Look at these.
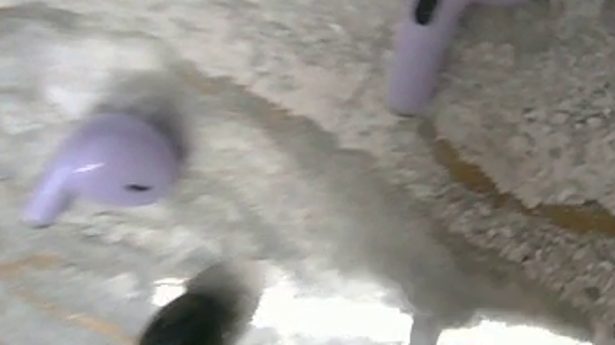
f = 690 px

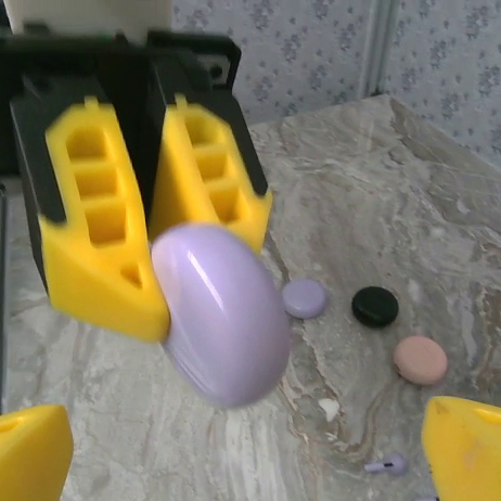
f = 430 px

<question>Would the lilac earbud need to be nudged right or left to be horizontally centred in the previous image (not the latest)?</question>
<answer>right</answer>
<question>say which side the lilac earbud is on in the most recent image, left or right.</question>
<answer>right</answer>
